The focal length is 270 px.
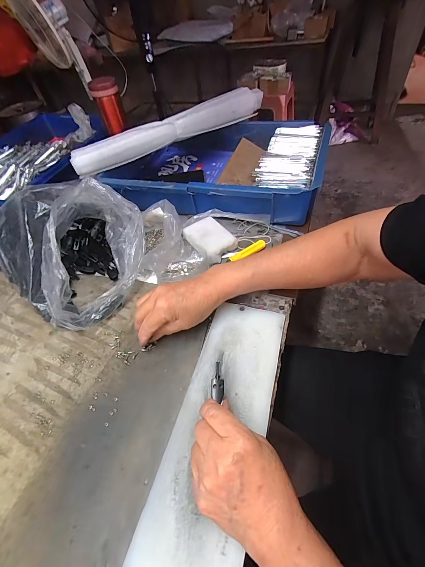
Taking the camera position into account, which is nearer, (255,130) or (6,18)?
(255,130)

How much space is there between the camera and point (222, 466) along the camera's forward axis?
0.212 m

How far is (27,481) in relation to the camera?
28.1 centimetres

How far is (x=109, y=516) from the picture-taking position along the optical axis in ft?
0.840

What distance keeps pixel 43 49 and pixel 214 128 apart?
4.538ft

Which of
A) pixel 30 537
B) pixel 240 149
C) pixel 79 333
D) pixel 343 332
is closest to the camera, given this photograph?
pixel 30 537

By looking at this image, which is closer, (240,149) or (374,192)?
(240,149)

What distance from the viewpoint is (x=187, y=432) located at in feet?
0.929

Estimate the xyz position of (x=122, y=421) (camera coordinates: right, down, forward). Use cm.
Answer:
(-10.1, 15.4, 30.8)

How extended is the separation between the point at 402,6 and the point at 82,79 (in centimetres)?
164.3

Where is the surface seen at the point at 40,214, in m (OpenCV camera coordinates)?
(-0.269, -0.109, 0.426)

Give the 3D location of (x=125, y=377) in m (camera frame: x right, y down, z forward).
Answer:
(-0.108, 0.117, 0.340)

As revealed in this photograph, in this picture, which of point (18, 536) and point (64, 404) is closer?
point (18, 536)

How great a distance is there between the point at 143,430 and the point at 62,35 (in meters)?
1.770

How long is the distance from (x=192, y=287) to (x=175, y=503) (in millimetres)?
210

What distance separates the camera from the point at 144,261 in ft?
1.393

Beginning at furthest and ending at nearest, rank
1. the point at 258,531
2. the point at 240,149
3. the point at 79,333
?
1. the point at 240,149
2. the point at 79,333
3. the point at 258,531

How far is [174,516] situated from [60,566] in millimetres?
104

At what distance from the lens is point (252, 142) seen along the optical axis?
2.031 feet

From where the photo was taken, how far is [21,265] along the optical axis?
419 mm

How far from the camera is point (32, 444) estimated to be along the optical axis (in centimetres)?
30.4

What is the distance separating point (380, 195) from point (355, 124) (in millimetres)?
597

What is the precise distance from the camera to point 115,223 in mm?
463
